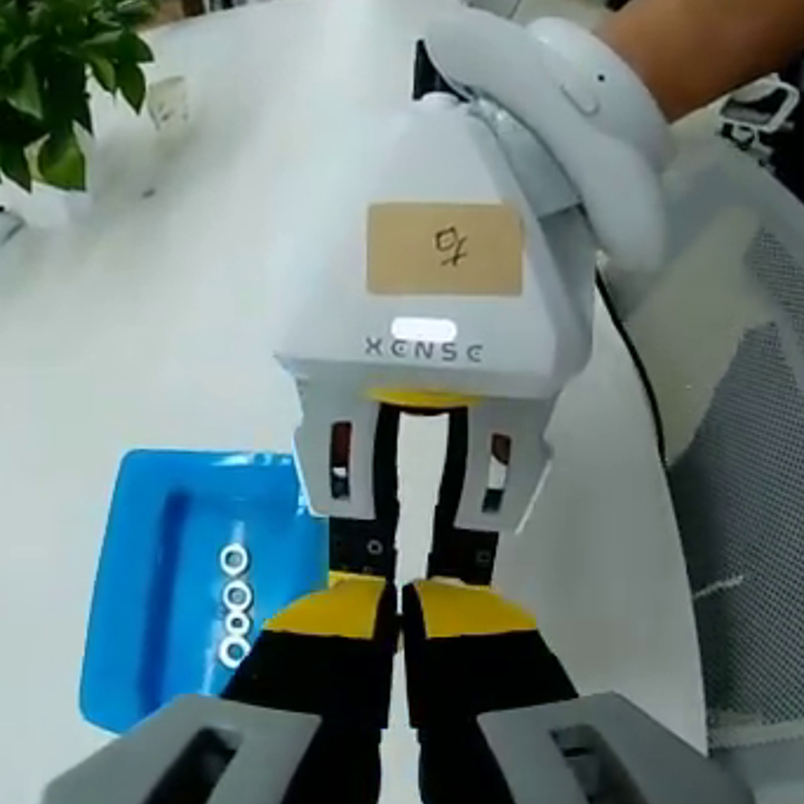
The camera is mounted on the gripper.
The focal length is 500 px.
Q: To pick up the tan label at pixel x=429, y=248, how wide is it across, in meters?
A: Edge to edge, the tan label at pixel x=429, y=248 spans 0.015 meters.
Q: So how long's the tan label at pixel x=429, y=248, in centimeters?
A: The length of the tan label at pixel x=429, y=248 is about 2.6 centimeters.
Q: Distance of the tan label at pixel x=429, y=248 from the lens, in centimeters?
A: The camera is separated from the tan label at pixel x=429, y=248 by 8.0 centimeters.
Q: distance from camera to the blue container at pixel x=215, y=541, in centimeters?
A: The blue container at pixel x=215, y=541 has a depth from the camera of 28.1 centimeters.
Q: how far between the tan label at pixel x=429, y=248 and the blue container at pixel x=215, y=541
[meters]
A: The distance of the tan label at pixel x=429, y=248 from the blue container at pixel x=215, y=541 is about 0.269 meters.
